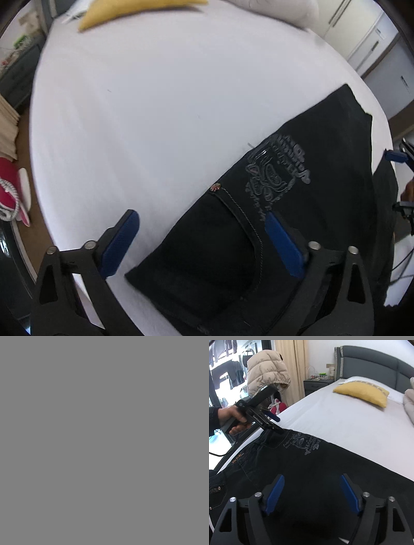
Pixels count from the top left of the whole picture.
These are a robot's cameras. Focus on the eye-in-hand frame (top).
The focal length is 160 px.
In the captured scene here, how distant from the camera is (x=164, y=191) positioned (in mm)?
170

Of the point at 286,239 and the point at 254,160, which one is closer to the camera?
the point at 286,239

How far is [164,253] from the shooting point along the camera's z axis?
0.13m

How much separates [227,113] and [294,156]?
11.2cm

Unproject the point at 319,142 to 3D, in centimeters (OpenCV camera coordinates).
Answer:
(19.0, -4.2, 20.9)

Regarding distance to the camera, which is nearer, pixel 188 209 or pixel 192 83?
pixel 188 209

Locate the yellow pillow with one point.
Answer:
(133, 9)

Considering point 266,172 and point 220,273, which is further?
point 266,172

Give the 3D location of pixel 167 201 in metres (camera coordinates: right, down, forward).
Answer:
(-0.039, 0.037, 0.167)

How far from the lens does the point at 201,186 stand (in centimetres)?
17.6

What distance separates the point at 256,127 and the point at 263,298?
22.3 centimetres

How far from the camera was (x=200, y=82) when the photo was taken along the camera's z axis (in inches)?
9.07

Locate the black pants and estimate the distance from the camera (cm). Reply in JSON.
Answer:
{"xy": [297, 206], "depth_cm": 17.2}

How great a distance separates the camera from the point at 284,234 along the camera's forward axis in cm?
8.6

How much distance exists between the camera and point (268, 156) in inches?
7.39

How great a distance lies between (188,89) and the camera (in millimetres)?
222

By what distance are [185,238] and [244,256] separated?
2.50 inches

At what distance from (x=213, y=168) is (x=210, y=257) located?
0.10 m

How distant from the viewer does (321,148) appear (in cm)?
20.5
